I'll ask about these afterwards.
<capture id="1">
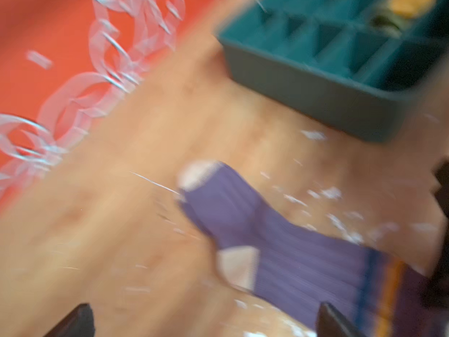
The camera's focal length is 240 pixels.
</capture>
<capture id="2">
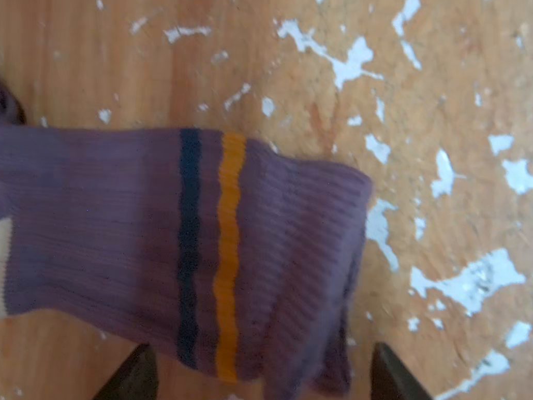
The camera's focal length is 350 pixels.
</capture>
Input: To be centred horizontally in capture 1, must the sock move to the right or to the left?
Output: Left.
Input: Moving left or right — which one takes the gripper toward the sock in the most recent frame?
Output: Left.
